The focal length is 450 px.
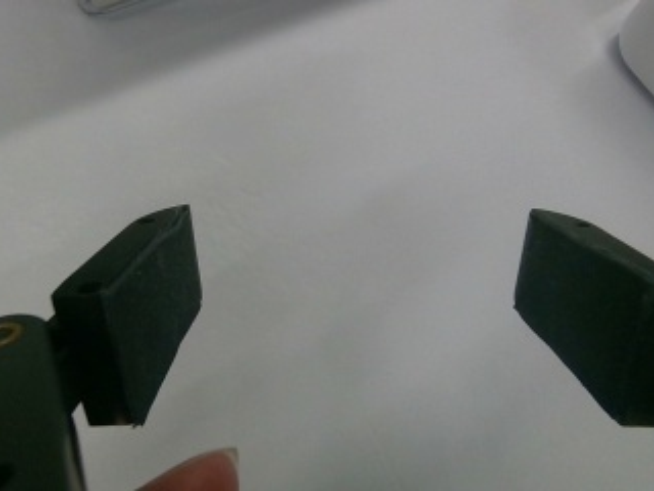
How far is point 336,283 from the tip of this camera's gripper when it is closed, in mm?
67

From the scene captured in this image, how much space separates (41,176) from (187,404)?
0.108 metres

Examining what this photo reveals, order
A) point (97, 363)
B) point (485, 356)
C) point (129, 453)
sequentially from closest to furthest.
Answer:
point (97, 363), point (129, 453), point (485, 356)

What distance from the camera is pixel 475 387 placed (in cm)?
16.3

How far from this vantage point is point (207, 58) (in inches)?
8.06

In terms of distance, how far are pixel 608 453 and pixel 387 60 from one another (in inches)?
7.38

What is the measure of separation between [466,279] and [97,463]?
0.147 m

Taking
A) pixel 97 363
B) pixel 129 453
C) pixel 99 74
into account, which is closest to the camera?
pixel 97 363

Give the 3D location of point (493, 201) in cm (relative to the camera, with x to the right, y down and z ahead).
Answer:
(7.2, -1.9, 19.1)

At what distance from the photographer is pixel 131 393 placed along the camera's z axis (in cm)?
7.7

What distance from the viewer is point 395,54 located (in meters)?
0.215

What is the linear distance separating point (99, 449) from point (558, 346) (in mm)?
142

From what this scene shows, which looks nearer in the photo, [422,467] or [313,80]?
[422,467]

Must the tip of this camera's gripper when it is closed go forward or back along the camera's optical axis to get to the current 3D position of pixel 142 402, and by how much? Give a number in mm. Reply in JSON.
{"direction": "back", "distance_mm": 28}

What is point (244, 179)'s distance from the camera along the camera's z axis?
0.606 feet

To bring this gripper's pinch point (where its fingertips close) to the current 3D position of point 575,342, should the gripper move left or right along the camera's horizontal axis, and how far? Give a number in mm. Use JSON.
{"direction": "right", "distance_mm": 45}

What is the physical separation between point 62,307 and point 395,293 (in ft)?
0.405

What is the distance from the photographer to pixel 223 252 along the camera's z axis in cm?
17.3

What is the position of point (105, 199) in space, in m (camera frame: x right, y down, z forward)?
(-0.088, -0.018, 0.176)

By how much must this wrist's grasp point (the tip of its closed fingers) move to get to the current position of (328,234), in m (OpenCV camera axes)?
(-0.005, 0.000, 0.071)

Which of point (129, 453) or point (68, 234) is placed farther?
point (68, 234)

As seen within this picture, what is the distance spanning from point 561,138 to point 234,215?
6.05 inches

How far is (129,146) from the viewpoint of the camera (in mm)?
186

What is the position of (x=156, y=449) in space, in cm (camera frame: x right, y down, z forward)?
(-5.7, 6.8, 14.7)

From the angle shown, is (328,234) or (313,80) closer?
(328,234)

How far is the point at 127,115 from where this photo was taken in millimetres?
191

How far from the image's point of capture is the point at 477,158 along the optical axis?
0.649 feet
